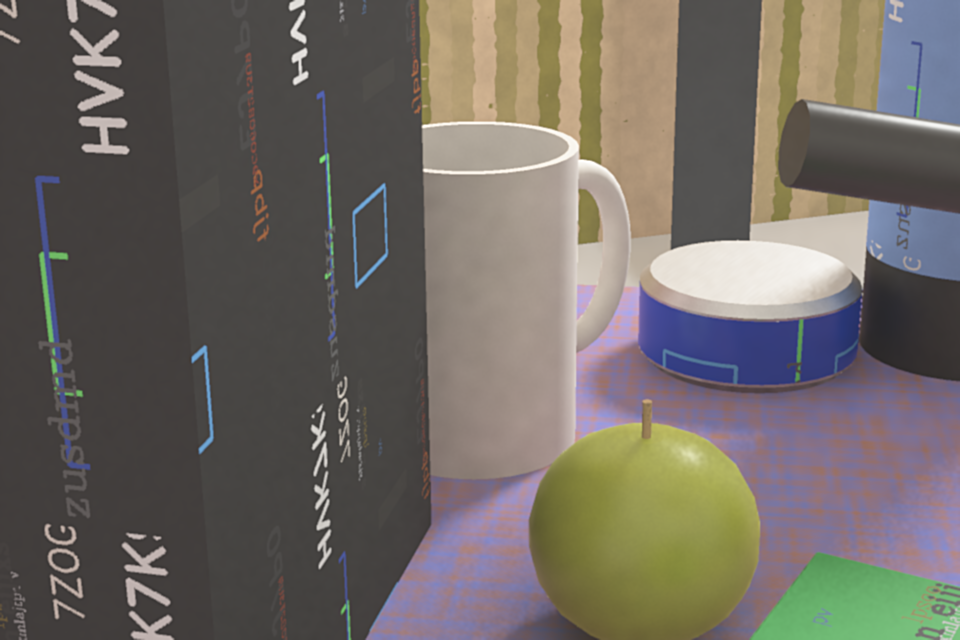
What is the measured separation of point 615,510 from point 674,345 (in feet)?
0.657

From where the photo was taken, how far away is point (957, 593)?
1.058 ft

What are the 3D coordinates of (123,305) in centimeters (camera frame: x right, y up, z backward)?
(-6.7, 0.3, -29.7)

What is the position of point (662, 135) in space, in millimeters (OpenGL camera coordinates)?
(413, 417, -3553)

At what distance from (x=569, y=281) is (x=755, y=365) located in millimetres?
98

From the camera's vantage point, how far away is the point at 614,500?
39.6 centimetres

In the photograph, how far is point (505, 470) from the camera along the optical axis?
519 mm

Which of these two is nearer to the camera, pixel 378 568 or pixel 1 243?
pixel 1 243

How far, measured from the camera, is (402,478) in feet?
1.477

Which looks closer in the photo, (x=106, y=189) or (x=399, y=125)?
(x=106, y=189)

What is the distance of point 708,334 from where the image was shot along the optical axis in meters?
0.576

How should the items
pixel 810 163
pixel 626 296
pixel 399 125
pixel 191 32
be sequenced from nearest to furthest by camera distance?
pixel 191 32 < pixel 810 163 < pixel 399 125 < pixel 626 296

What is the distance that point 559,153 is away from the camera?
1.732 feet

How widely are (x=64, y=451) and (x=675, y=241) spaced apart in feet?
9.164

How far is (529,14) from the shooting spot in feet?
11.001

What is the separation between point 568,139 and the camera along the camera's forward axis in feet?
1.712

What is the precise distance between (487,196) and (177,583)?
0.662 ft
